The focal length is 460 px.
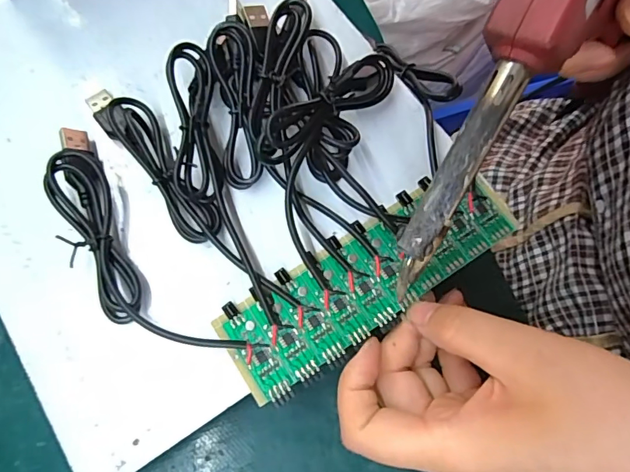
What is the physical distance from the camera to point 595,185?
0.760 ft

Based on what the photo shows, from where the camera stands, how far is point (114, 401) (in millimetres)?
196

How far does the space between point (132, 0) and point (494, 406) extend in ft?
0.89

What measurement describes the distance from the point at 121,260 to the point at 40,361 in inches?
2.12

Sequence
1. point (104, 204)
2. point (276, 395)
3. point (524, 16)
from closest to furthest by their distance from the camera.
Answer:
1. point (524, 16)
2. point (276, 395)
3. point (104, 204)

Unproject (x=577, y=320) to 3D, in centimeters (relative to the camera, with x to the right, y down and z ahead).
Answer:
(16.1, 5.2, 28.4)

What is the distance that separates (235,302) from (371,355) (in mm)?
64

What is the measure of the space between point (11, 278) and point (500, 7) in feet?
0.76

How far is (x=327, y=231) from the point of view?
0.718 ft

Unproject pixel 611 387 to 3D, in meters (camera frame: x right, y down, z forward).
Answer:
(0.099, 0.051, 0.156)

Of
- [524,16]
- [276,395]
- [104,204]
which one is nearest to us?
[524,16]

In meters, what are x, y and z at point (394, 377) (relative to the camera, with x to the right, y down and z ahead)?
(0.033, 0.059, 0.193)

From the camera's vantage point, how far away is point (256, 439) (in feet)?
0.72

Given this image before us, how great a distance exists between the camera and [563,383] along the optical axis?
0.16 metres

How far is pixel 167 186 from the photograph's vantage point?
0.21 metres

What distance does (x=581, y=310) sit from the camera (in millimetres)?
277

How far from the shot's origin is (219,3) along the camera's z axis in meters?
0.26

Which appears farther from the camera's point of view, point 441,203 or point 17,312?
point 17,312

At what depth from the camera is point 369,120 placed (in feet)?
0.77

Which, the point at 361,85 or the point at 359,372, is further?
the point at 361,85

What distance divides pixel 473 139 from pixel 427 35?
64.6 centimetres

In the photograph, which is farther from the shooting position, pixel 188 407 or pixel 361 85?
pixel 361 85

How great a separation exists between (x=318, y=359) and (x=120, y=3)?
222mm
